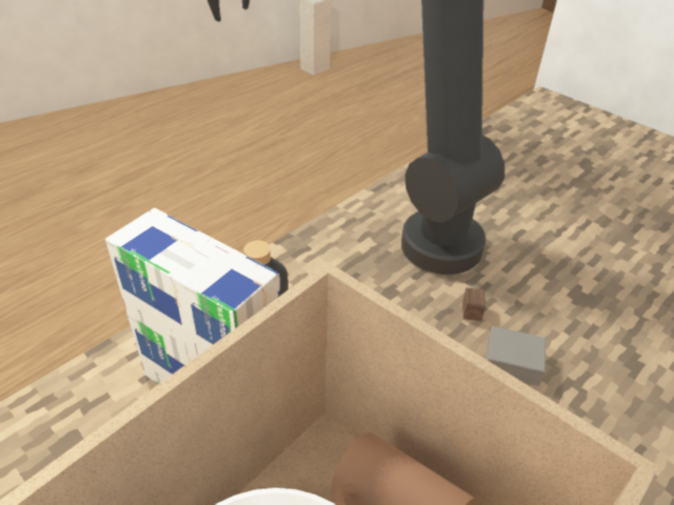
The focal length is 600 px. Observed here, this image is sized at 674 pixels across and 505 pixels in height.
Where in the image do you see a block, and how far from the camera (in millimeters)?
(473,304), 778 millimeters

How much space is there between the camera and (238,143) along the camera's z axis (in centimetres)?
281.5

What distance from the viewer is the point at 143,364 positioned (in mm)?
700

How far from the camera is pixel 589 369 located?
742mm

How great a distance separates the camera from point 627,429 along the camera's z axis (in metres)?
0.679

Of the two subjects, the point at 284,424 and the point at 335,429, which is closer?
the point at 284,424

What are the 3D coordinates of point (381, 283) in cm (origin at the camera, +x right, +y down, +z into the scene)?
(6.3, 4.4, 84.7)

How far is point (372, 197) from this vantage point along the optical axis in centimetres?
100.2

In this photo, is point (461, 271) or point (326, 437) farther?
point (461, 271)

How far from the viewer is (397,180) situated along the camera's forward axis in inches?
40.98

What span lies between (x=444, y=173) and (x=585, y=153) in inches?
19.63

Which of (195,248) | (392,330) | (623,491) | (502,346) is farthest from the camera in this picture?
(502,346)

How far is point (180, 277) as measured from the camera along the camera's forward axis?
540 mm

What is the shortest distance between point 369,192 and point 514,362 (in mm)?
411

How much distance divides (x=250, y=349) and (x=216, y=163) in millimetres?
2284

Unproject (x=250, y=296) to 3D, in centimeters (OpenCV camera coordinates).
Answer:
(-7.6, 3.8, 52.4)

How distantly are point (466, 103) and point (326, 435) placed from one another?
42.3 centimetres

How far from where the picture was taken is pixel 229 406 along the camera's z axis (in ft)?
1.685
